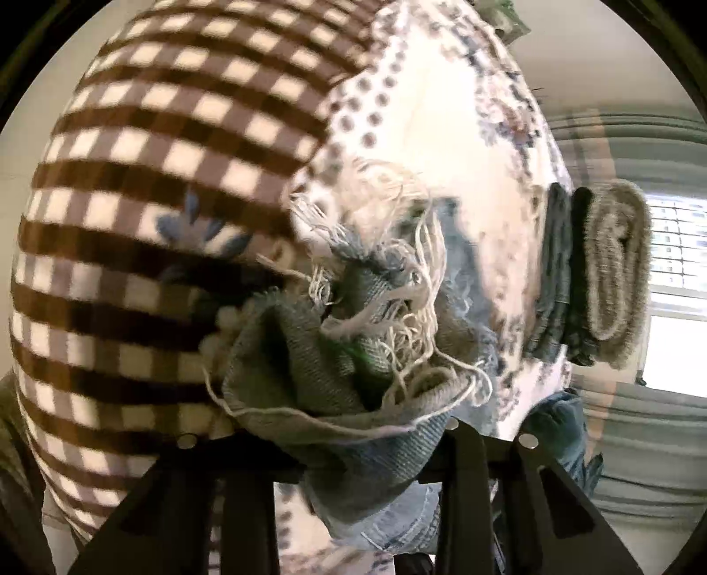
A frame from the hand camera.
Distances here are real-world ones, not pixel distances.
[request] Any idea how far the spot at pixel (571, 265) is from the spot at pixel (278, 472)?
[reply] 19 inches
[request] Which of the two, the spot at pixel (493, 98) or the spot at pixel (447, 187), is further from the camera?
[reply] the spot at pixel (493, 98)
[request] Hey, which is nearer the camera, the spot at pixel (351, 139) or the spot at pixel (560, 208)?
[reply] the spot at pixel (351, 139)
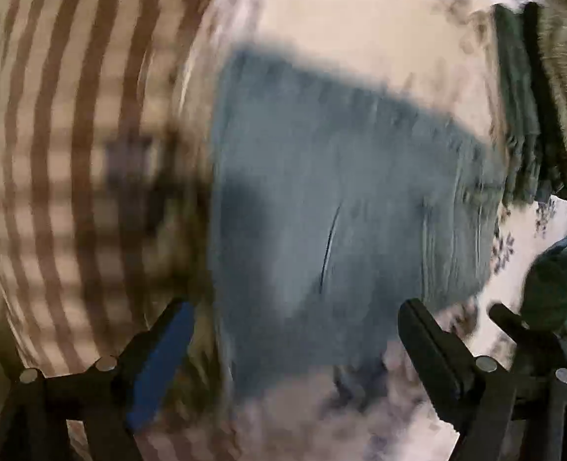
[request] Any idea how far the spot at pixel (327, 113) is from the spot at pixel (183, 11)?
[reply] 5 inches
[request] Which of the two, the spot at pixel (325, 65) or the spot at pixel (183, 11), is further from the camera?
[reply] the spot at pixel (325, 65)
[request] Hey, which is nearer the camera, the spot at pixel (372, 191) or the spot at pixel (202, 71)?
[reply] the spot at pixel (202, 71)
